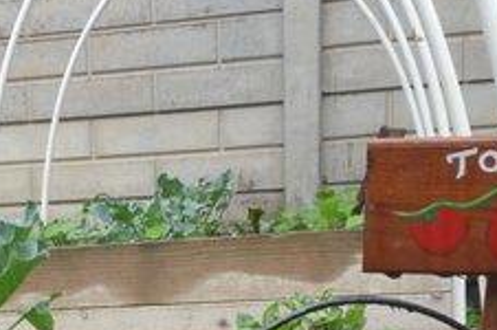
Depth reading at the weathered wood plank located at (214, 320) in m? Answer in JSON.
Answer:
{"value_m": 2.48}
